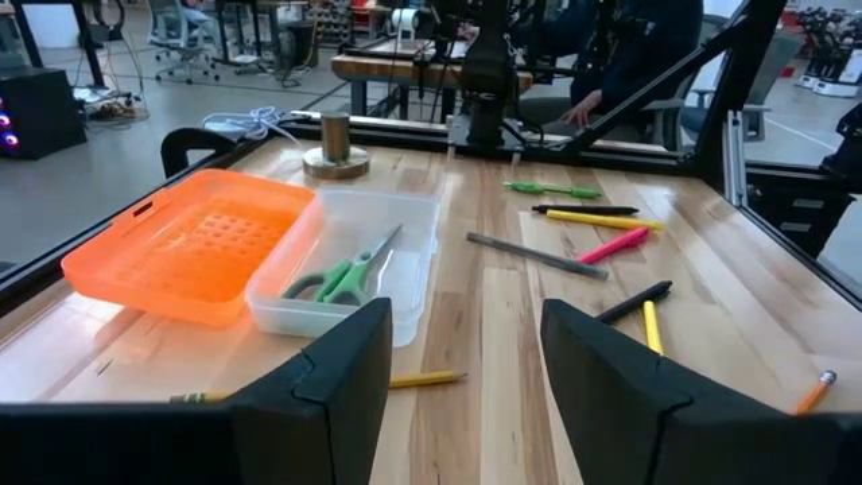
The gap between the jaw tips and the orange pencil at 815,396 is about 340mm.
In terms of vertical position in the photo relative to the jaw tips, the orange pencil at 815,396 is further down.
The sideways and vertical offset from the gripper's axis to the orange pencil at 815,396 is 261mm right and 150mm down.
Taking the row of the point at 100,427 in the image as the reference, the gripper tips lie above it.
